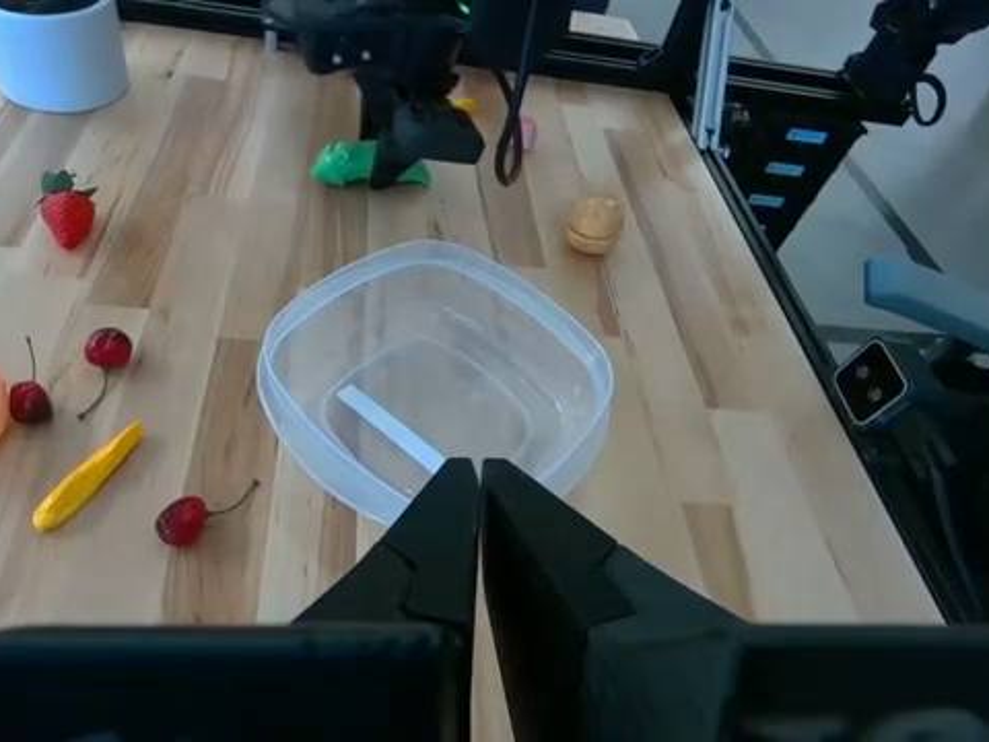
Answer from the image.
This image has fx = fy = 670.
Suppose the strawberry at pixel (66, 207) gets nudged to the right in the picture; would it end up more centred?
yes
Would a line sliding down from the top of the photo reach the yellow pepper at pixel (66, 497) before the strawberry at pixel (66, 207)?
no
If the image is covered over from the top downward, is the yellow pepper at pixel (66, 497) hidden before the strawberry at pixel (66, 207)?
no
